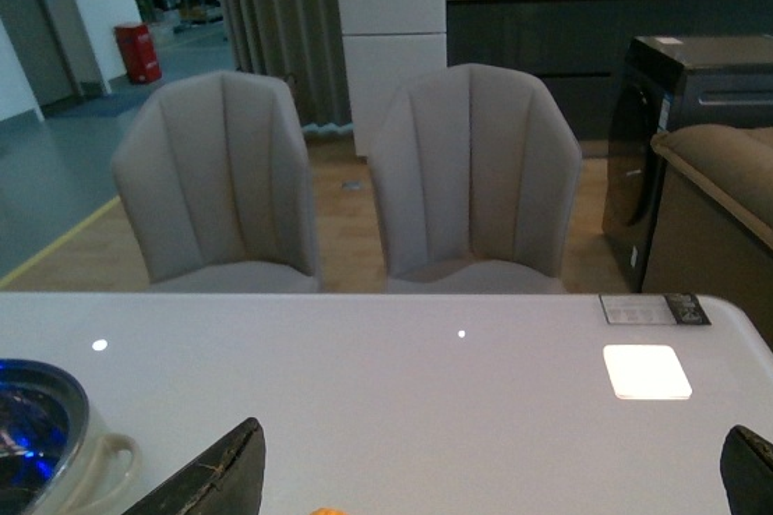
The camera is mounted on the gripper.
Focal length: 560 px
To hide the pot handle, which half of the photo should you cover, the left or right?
left
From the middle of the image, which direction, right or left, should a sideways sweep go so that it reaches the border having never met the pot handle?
right
